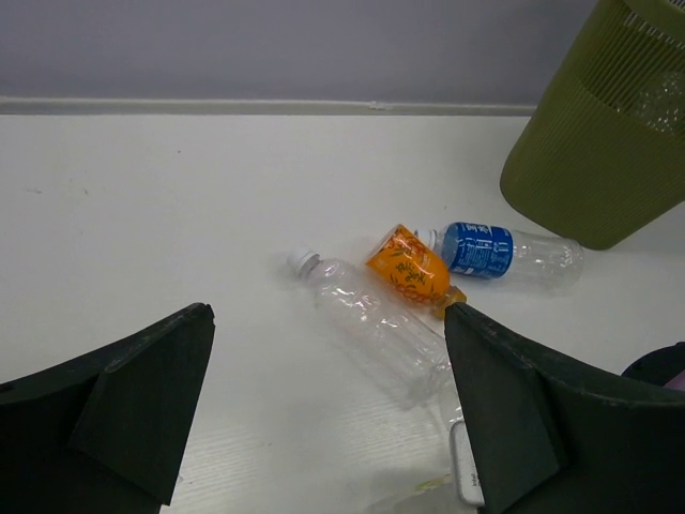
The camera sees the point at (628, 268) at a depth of 603 mm.
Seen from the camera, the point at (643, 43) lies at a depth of 401 mm.
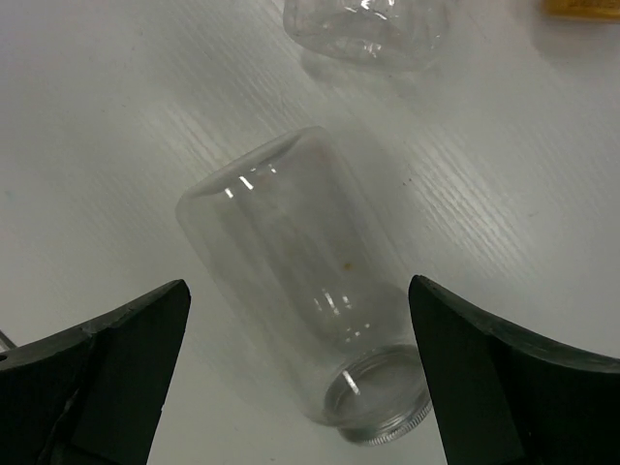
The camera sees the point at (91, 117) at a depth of 199 mm.
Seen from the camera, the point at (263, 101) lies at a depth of 188 mm.
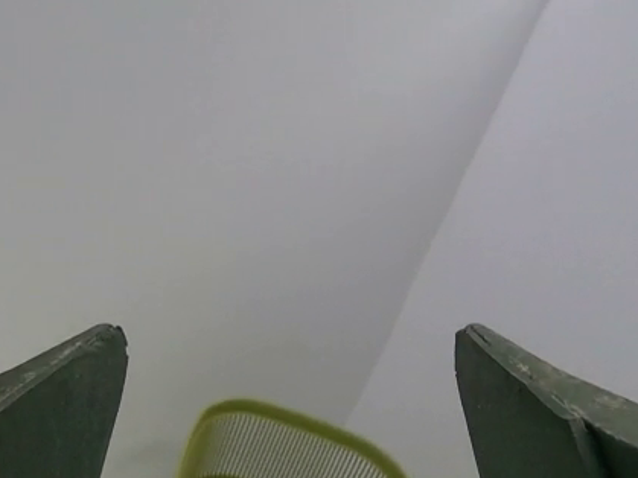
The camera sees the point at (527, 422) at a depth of 102 mm.
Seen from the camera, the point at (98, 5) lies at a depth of 470 mm.
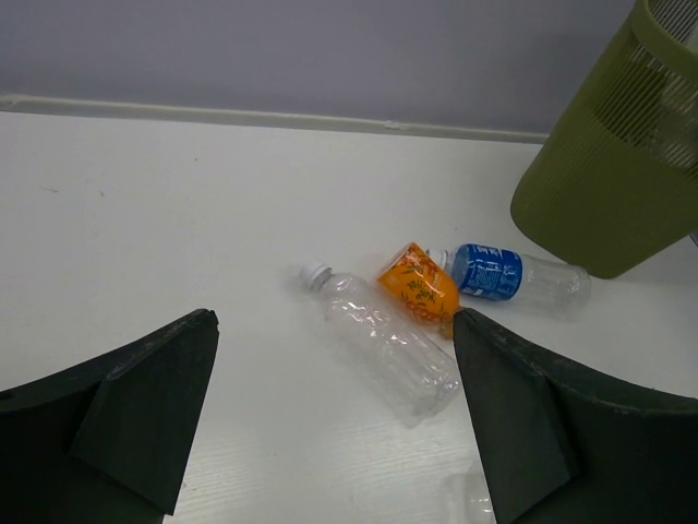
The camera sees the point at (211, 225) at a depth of 525 mm.
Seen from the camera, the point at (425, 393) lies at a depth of 419 mm.
